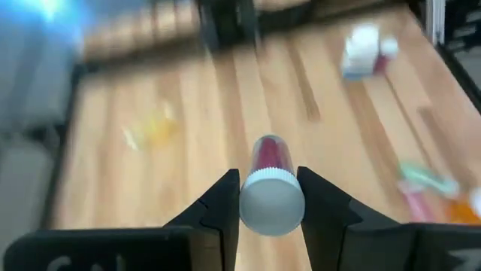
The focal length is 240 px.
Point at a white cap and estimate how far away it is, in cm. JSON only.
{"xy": [271, 198], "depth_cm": 8.8}
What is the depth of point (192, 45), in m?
0.530
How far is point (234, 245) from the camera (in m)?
0.087
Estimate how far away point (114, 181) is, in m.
0.436
